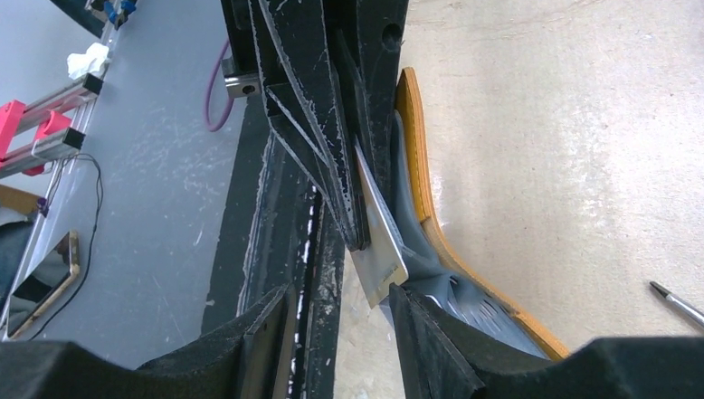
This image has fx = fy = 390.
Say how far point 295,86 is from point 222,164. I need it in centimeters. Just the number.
31.5

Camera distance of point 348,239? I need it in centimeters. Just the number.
16.2

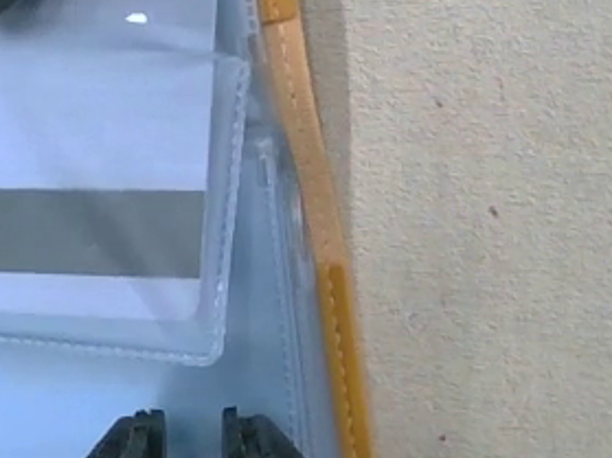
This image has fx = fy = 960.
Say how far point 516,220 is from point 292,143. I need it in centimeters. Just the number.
3.9

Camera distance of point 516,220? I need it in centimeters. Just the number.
16.1

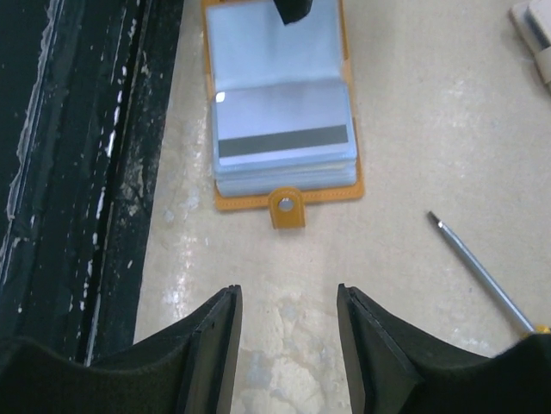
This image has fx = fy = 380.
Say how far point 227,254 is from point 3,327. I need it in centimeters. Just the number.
16.2

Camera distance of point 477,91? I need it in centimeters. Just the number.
26.3

